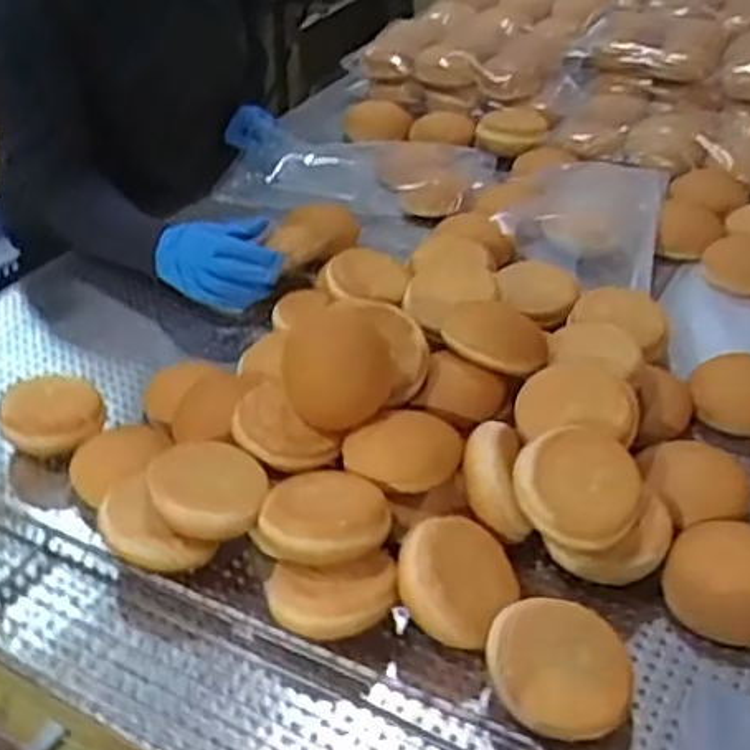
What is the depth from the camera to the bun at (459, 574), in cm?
72.1
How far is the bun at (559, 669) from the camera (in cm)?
67.2
